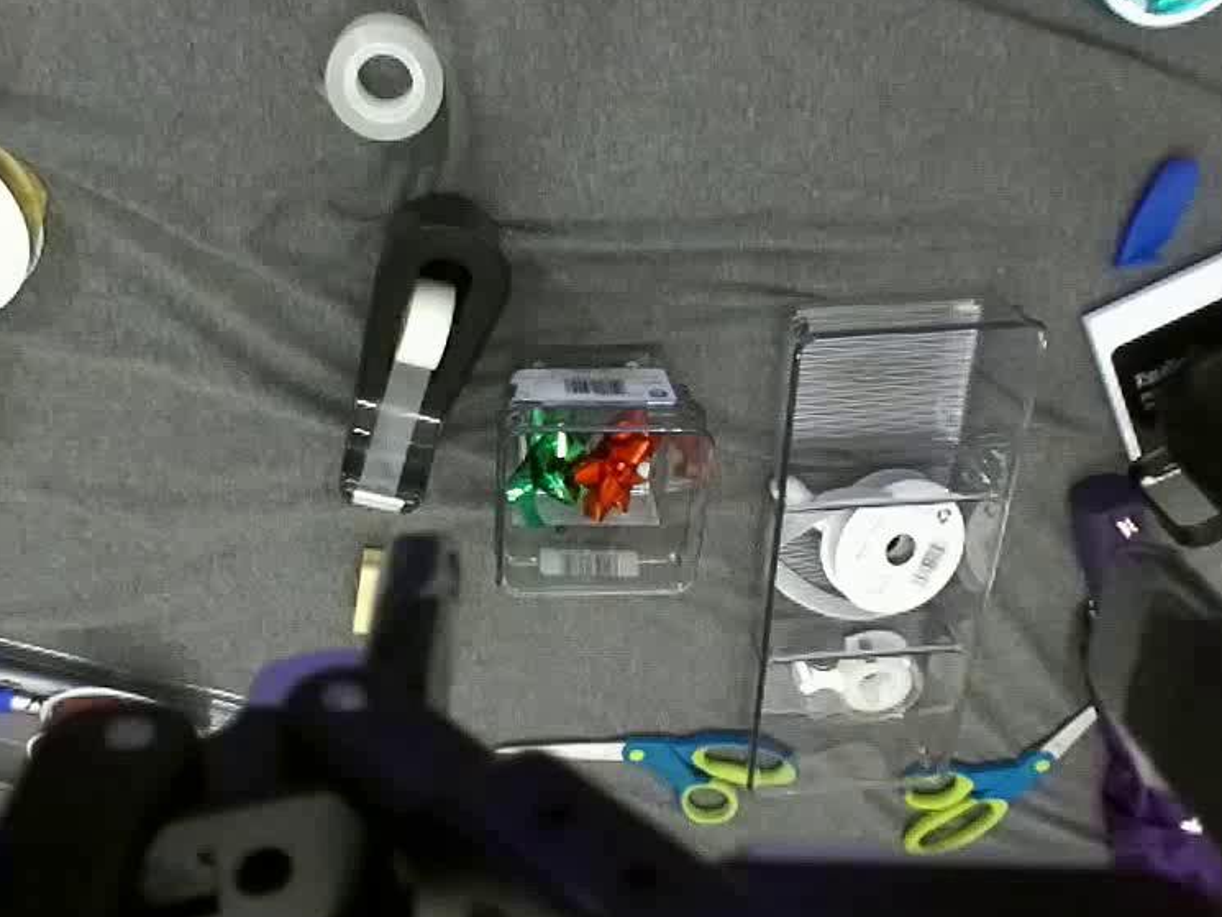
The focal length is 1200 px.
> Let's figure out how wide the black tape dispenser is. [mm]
55
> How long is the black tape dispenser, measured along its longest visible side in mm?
163
